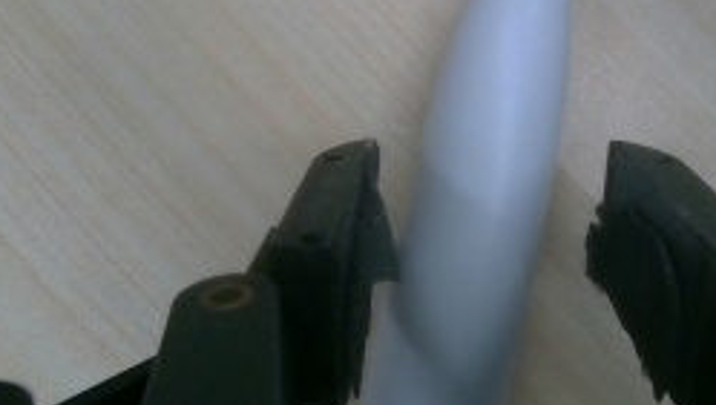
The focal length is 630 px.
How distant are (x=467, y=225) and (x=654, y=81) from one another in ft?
0.17

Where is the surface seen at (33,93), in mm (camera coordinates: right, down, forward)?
(-64, -22, 132)

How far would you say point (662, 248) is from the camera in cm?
7.6

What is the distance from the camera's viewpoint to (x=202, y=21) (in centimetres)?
12.7

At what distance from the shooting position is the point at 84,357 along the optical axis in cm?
13.5

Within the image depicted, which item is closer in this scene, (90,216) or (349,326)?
(349,326)

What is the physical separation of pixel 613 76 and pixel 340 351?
0.271 feet

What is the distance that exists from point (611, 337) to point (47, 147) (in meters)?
0.12

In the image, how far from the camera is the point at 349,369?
0.08m

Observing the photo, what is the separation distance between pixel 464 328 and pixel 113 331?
0.07m

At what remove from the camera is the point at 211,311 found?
0.221 ft

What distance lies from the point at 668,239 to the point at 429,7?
0.07 m

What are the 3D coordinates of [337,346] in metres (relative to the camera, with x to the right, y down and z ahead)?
(-0.002, 0.016, 0.074)

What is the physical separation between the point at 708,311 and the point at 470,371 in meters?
0.05

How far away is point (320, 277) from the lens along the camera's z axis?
72 millimetres

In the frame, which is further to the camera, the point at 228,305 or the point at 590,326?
the point at 590,326

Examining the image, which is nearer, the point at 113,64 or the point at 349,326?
the point at 349,326

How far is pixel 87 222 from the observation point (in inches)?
5.22

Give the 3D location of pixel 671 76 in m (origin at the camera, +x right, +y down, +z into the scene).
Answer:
(0.064, -0.026, 0.119)

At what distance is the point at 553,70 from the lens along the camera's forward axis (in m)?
0.11

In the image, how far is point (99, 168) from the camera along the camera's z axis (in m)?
0.13
